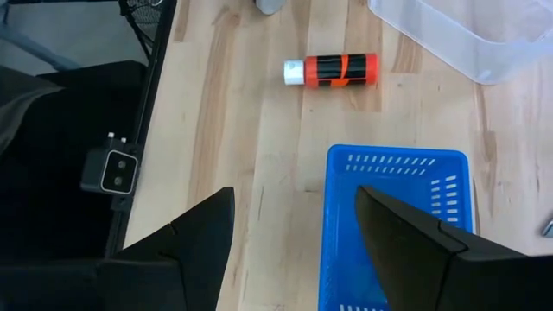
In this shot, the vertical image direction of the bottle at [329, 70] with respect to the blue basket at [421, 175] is up.
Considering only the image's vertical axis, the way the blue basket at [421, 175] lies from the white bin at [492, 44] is down.
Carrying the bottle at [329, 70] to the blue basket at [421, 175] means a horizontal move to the right in the frame.
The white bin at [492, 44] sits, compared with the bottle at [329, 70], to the right in the photo.
